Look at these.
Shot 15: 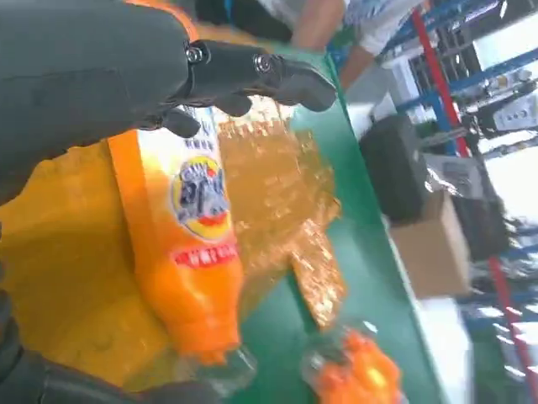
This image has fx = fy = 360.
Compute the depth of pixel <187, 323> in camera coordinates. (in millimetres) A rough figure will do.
The distance between the camera and pixel <187, 323> comes out to 247 millimetres.
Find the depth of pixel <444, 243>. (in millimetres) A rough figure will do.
In camera coordinates, pixel <444, 243> has a depth of 867 millimetres.
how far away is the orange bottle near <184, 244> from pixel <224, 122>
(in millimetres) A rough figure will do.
The real-world distance between pixel <224, 122> and the orange bottle near <184, 244> is approximately 220 millimetres.
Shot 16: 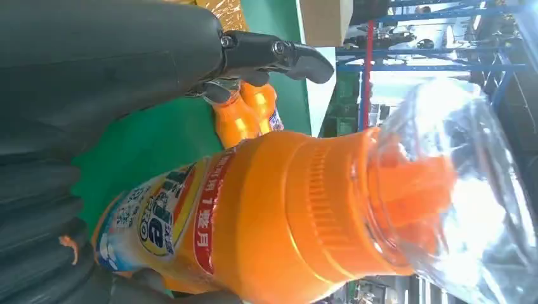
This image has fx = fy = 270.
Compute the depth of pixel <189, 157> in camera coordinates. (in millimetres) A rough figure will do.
The scene depth at pixel <189, 157> is 409 millimetres.
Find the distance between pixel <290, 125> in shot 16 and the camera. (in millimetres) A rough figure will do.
The z-distance from the camera to pixel <290, 125> in shot 16 is 885 millimetres.
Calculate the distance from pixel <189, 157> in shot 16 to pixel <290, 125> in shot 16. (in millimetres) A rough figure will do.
As the crow flies, pixel <189, 157> in shot 16 to pixel <290, 125> in shot 16 is 518 millimetres.
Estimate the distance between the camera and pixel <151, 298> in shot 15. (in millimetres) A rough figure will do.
The camera is separated from pixel <151, 298> in shot 15 by 250 millimetres.
